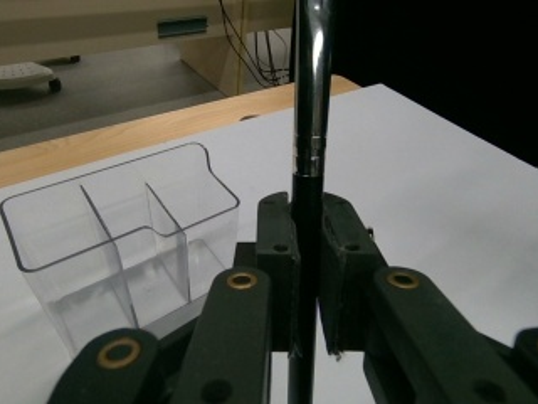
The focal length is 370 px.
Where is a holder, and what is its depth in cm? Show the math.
Location: (116, 244)
Edge pixels: (27, 283), (236, 220)
Apparent size = √((236 - 27)² + (283 - 220)²) = 218 px
Physical size ≈ 12.4 cm
Distance from the camera = focal length · physical size / apparent size = 370 · 12.4 / 218 = 21.0 cm
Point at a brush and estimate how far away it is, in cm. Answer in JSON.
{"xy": [308, 127], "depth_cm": 8.9}
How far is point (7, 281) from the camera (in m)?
0.279
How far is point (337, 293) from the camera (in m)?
0.079
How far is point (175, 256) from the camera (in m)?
0.232
